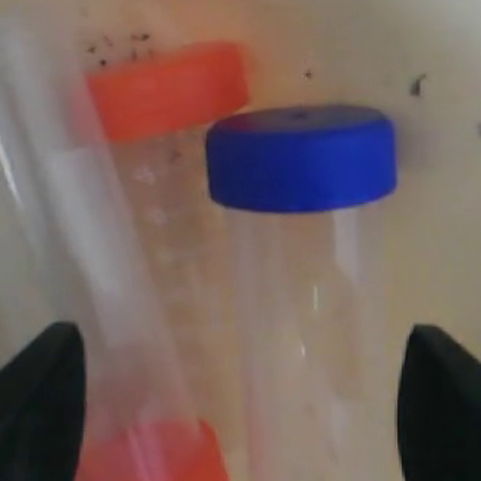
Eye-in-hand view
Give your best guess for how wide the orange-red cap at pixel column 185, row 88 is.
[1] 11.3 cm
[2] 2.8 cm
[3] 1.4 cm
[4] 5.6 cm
3
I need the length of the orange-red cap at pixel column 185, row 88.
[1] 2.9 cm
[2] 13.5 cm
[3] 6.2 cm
1
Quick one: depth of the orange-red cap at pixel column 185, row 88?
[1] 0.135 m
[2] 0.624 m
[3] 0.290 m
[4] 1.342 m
1
